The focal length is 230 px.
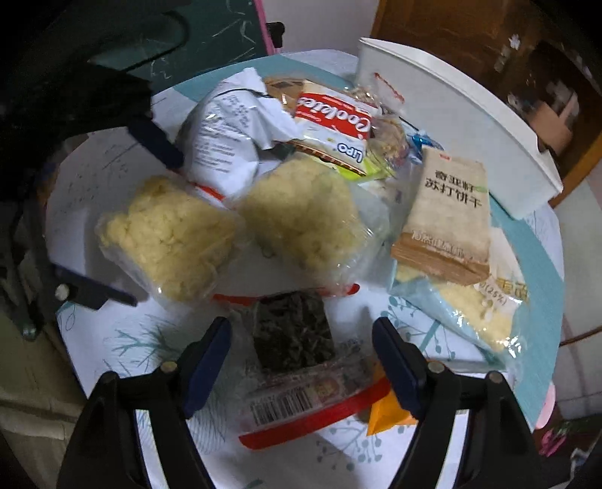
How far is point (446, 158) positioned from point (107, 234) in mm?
259

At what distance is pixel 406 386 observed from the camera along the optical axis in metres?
0.068

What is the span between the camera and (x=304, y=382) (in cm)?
11.2

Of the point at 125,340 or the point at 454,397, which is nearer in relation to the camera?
the point at 454,397

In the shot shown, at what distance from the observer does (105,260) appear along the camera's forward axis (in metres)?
0.126

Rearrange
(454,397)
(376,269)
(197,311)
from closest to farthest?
(454,397) < (197,311) < (376,269)

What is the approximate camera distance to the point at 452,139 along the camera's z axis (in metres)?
0.203

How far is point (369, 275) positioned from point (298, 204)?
0.063m

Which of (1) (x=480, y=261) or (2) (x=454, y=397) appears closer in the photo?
(2) (x=454, y=397)

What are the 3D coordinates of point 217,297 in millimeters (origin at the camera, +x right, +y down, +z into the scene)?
(-49, 22, 128)

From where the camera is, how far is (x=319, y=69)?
29.8 cm

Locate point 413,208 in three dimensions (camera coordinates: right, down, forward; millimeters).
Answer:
(69, -31, 127)

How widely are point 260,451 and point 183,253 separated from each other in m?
0.116

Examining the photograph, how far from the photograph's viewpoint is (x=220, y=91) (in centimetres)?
11.9

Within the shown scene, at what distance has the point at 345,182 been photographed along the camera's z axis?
13.8 centimetres

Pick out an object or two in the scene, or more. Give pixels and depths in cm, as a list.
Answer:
- dark snack pack [294,338]: 10.7 cm

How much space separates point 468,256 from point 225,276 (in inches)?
5.64

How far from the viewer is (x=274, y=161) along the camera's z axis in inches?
7.05
